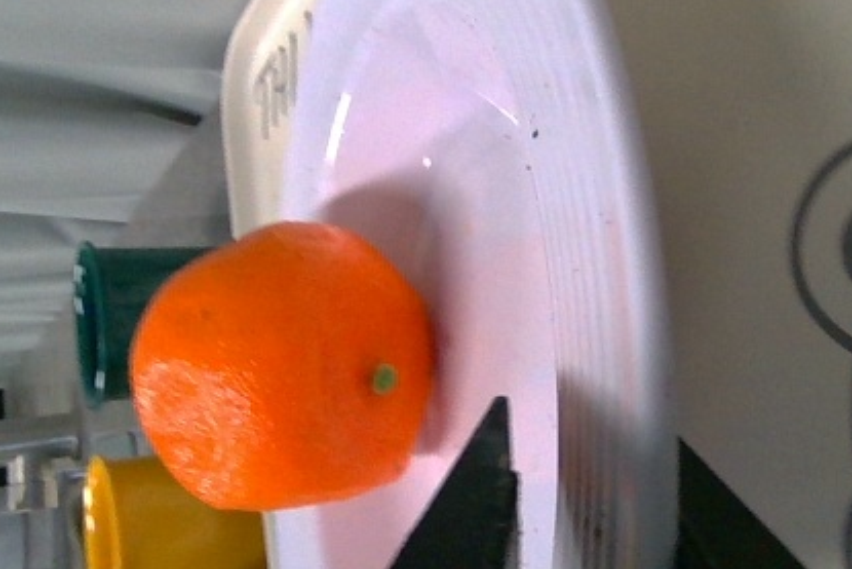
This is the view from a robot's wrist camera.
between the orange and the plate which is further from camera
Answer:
plate
